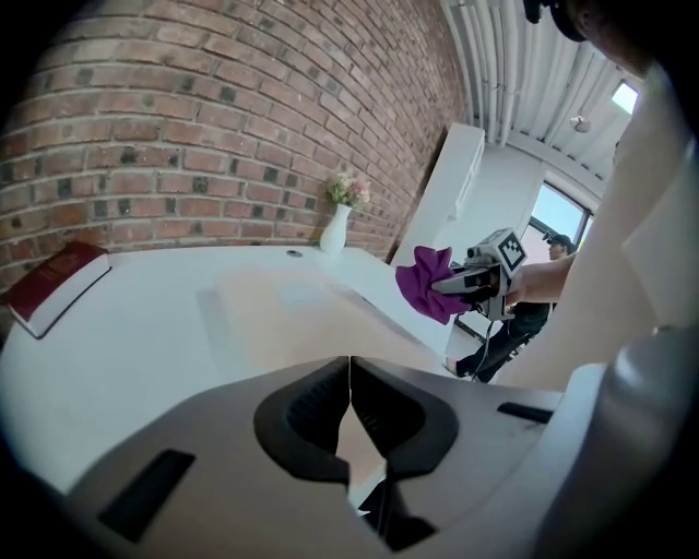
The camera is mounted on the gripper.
Prompt: Do you have the cloth in sight? Yes or no?
Response: Yes

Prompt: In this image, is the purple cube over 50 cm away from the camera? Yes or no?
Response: There isn't a purple cube in this view.

